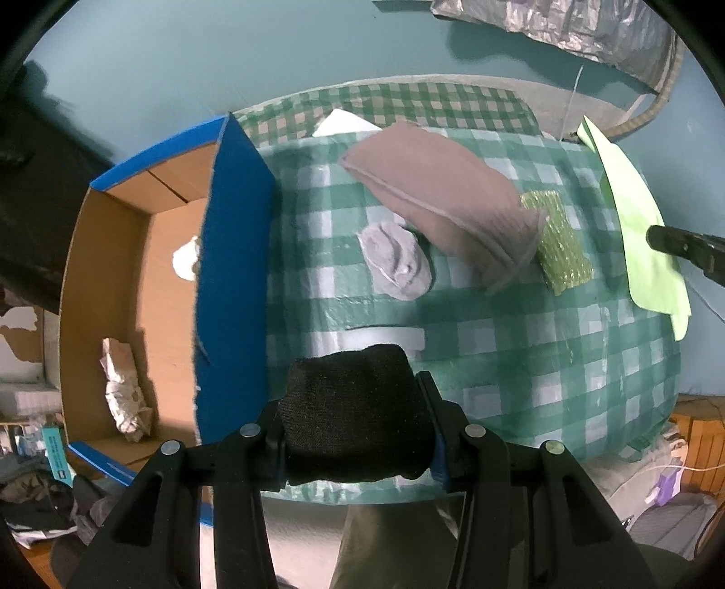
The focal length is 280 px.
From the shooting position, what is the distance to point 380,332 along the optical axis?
0.225m

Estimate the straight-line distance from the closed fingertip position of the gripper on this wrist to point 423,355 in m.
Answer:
0.111

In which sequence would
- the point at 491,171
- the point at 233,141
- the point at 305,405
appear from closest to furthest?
the point at 305,405
the point at 233,141
the point at 491,171

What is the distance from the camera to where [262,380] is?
0.735 ft

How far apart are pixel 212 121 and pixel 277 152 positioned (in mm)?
117

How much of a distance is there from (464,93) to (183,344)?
925 mm

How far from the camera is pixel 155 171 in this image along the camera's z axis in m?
0.206

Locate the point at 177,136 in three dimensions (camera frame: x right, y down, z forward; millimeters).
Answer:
(-159, -146, 168)

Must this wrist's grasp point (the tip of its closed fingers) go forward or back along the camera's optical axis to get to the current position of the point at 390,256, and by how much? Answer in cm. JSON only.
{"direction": "forward", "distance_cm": 7.0}

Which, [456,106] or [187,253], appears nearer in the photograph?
[187,253]

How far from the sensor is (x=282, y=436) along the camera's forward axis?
0.244 ft

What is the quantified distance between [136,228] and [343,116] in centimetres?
61.2

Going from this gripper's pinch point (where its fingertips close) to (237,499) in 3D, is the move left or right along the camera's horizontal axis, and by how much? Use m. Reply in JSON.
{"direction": "left", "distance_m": 0.028}

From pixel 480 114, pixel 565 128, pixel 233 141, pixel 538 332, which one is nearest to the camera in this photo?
pixel 233 141

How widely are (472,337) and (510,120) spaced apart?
0.770m

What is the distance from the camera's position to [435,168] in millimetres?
210

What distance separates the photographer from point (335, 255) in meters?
0.250

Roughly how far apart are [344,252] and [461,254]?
0.340 feet

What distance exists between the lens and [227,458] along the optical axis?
6.1 cm

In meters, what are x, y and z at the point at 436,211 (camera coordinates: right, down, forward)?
(0.060, -0.074, 0.207)

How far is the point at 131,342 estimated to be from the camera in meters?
0.257

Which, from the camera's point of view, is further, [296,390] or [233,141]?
[233,141]

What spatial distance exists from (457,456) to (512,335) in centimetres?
19.0

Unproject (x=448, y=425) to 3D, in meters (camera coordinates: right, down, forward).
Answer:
(0.028, 0.038, 0.079)

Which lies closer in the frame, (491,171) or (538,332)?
(491,171)

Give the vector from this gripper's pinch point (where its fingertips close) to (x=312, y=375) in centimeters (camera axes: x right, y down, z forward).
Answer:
(-1.5, -1.2, -4.5)

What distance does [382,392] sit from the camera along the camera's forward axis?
83mm
